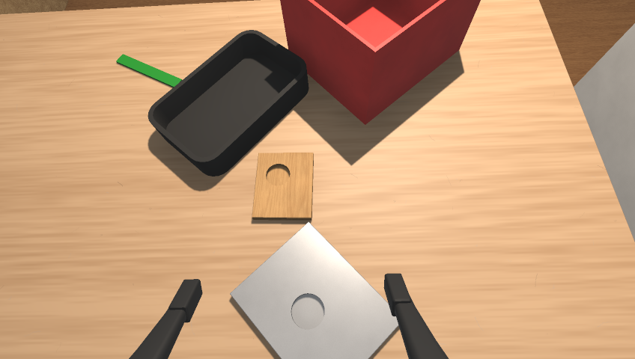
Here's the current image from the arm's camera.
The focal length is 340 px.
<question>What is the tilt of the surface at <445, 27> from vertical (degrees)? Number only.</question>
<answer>0</answer>
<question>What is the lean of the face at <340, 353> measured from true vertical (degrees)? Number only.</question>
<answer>90</answer>
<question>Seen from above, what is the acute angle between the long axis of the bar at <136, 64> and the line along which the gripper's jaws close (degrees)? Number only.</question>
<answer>29</answer>
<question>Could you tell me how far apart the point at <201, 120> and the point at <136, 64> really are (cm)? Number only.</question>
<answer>13</answer>
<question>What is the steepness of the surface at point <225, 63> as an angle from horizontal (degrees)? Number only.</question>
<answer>90</answer>
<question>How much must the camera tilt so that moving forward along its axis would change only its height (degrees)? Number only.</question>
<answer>24</answer>
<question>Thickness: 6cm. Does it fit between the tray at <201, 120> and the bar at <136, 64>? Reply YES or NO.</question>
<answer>NO</answer>
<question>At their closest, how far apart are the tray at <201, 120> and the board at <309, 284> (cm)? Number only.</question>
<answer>11</answer>
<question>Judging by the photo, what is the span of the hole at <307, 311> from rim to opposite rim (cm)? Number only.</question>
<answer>3</answer>
